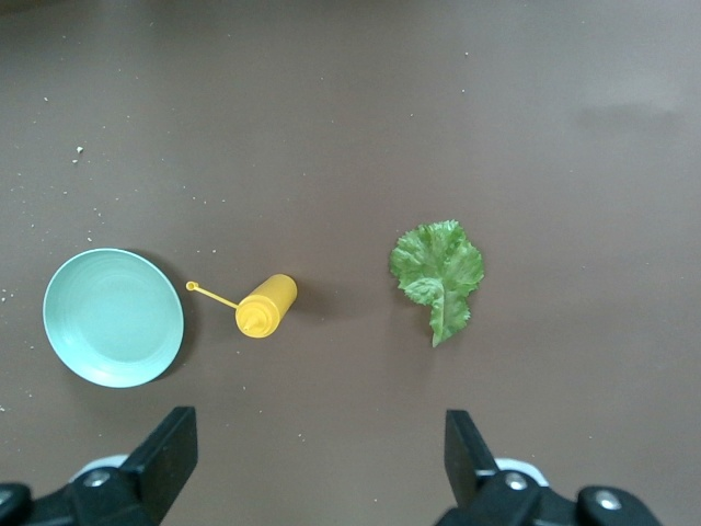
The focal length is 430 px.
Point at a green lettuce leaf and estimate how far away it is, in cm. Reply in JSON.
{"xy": [436, 265], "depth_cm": 57.0}
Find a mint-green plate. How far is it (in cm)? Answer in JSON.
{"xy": [113, 309], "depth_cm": 59.9}
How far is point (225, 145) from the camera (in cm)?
56.7
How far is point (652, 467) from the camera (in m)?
0.607
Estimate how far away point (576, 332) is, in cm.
58.4
